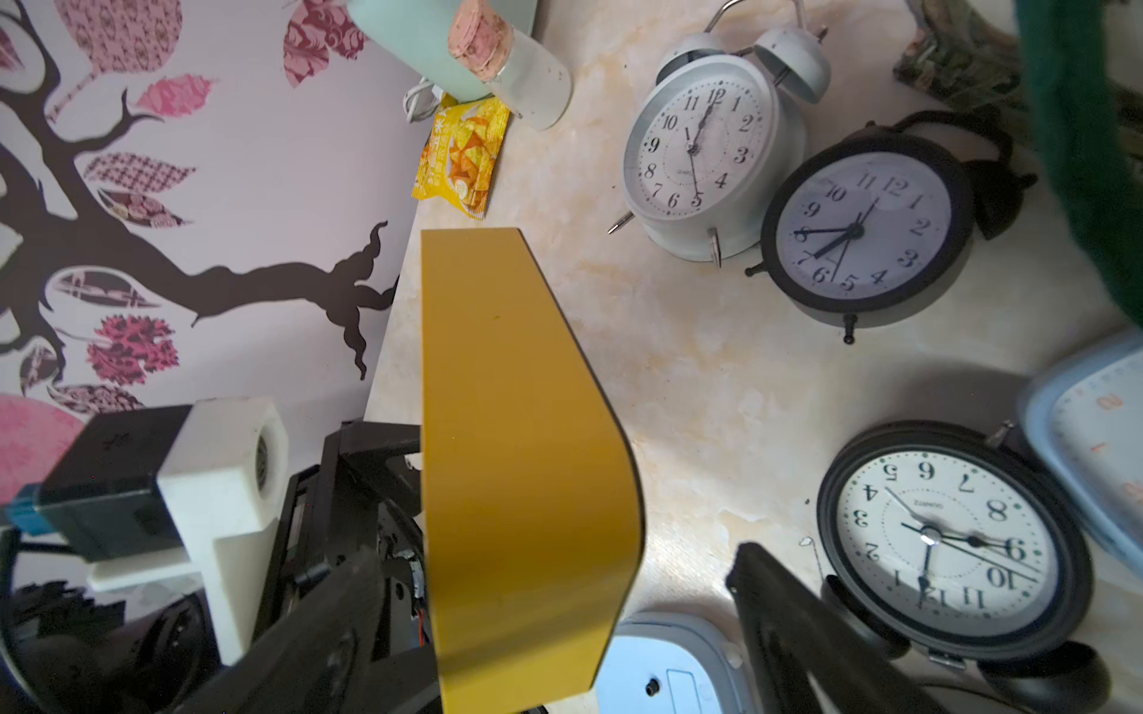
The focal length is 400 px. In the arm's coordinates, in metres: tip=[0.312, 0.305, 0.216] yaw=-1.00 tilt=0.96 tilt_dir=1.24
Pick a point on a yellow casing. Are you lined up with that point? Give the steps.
Yellow casing: pixel (526, 434)
Spot straight below the gripper: (784, 497)
Error right in the image ≈ 0.008 m, after correcting for the viewing angle (in raw pixels, the point is left of the landing spot)
Error up in the image ≈ 0.029 m
Image right, in the arm's axes = (cos(yaw), sin(yaw)) = (cos(-1.00), sin(-1.00)) = (0.540, -0.841)
Image up, in the arm's axes = (-sin(yaw), cos(yaw)) = (0.841, 0.540)
Move = error right × image right + error up × image up = 0.008 × (0.540, -0.841) + 0.029 × (0.841, 0.540) = (0.029, 0.009) m
New position = tip + move = (0.312, 0.305) + (0.029, 0.009) = (0.341, 0.314) m
Length of the move = √(0.029² + 0.009²) = 0.030 m
Lined up (within 0.02 m)? 0.030 ≥ 0.02, so no
